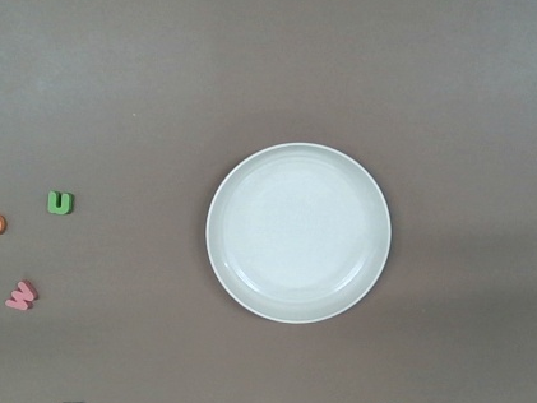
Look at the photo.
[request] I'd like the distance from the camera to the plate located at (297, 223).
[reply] 54.6 centimetres or so.
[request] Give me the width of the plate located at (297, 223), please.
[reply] I'd put it at 19.8 centimetres.
